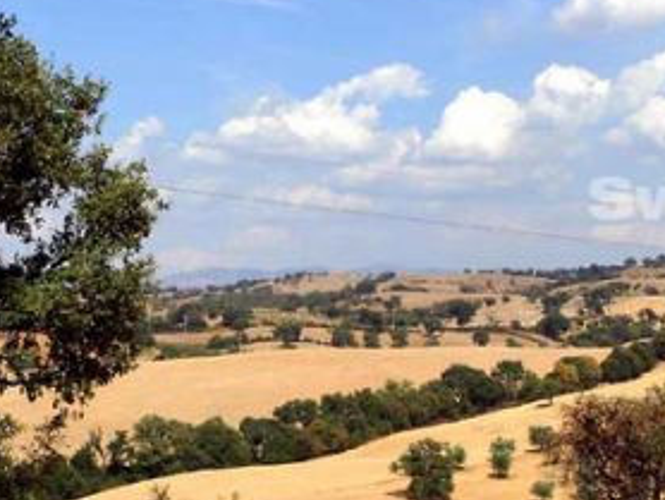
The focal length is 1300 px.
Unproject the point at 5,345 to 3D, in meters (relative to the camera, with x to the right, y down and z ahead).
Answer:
(-3.69, 1.09, 15.30)

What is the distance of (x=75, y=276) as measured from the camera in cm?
1497

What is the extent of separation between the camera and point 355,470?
2395 inches

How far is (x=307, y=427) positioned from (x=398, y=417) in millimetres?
6867

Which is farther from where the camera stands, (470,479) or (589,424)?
(470,479)

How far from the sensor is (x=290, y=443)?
238ft

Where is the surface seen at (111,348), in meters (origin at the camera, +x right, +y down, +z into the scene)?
(-2.57, 1.15, 15.62)

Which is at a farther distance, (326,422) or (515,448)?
(326,422)

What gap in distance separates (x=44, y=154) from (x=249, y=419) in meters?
61.7

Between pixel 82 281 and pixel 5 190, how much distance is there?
4.33 ft

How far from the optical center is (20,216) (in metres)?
15.5

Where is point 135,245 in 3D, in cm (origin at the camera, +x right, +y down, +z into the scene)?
(-229, -6, 1560)

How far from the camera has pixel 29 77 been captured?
14.7 meters

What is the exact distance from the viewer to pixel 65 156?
1528 centimetres

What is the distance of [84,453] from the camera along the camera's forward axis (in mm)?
64923

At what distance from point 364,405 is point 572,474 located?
51.4m

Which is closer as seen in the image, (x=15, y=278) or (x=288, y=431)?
(x=15, y=278)

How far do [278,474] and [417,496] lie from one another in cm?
1223

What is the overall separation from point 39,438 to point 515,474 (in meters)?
41.6

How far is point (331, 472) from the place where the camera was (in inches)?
2394

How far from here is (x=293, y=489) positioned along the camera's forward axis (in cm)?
5594

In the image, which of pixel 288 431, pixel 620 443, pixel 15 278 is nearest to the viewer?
pixel 15 278

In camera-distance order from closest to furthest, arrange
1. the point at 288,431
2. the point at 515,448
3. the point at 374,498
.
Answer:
the point at 374,498
the point at 515,448
the point at 288,431
